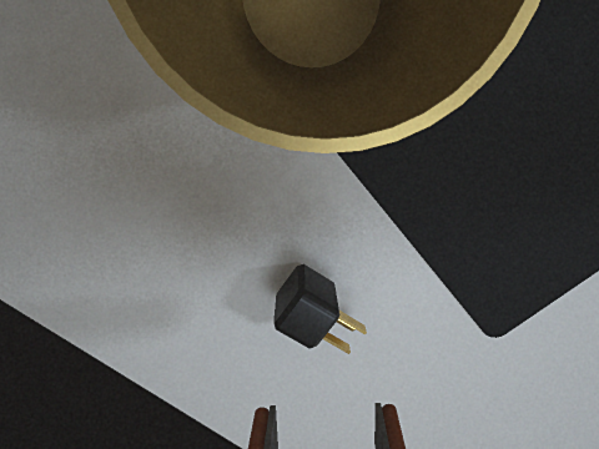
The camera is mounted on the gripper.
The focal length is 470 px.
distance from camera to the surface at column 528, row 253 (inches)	9.0
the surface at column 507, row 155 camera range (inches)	8.4
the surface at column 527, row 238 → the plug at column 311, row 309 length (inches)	4.5
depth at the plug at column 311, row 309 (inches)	7.9
